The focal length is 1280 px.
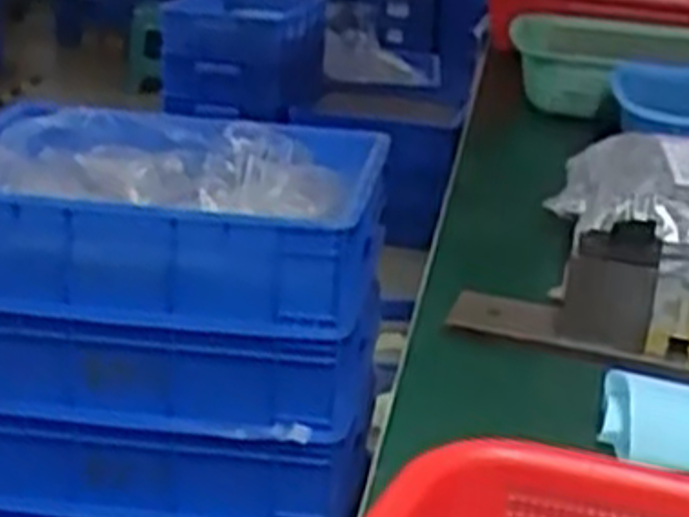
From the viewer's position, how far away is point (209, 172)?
1.269 meters

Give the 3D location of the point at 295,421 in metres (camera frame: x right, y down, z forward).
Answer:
(-0.044, 0.147, 1.156)

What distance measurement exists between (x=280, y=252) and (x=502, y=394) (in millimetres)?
348

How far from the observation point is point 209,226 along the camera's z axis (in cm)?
111.3

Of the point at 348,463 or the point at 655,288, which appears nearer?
the point at 655,288

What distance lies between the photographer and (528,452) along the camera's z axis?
548 millimetres

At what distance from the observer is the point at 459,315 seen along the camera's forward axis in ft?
2.838

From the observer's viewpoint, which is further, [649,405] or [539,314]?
[539,314]

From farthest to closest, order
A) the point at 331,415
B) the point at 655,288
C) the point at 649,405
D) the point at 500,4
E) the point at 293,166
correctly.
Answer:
1. the point at 500,4
2. the point at 293,166
3. the point at 331,415
4. the point at 655,288
5. the point at 649,405

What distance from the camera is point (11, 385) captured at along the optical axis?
1.191 meters

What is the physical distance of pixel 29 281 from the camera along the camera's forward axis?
114.0cm

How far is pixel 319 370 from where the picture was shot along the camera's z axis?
114.6 cm

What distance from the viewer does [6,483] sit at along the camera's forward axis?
1.229m

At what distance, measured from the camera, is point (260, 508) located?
1.188 m

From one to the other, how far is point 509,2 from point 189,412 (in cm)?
70.5

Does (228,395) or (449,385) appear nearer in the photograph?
(449,385)

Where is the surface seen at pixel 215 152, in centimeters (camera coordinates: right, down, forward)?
(-12.7, -10.5, 127.5)

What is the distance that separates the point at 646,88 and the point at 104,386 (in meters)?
0.599

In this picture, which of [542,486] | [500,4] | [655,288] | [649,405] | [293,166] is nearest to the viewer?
[542,486]

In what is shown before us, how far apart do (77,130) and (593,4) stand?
0.675 m

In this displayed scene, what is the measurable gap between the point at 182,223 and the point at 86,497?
291 mm

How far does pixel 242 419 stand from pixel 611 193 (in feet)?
1.448

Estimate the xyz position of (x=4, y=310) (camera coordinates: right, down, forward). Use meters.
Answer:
(-0.300, 0.046, 1.153)
